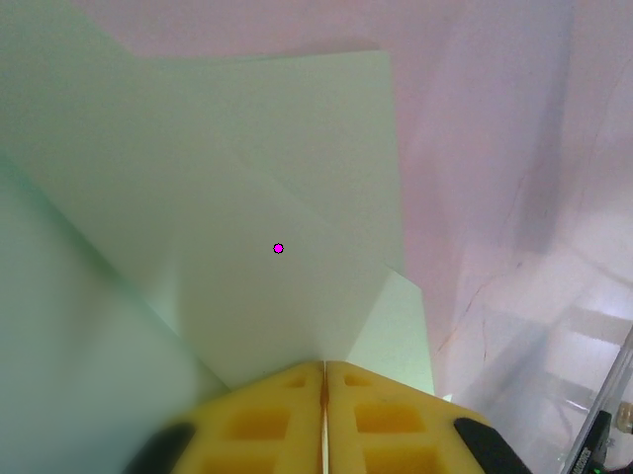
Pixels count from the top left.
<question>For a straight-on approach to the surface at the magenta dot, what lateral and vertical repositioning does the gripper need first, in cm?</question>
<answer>left: 1.0 cm, then up: 3.5 cm</answer>
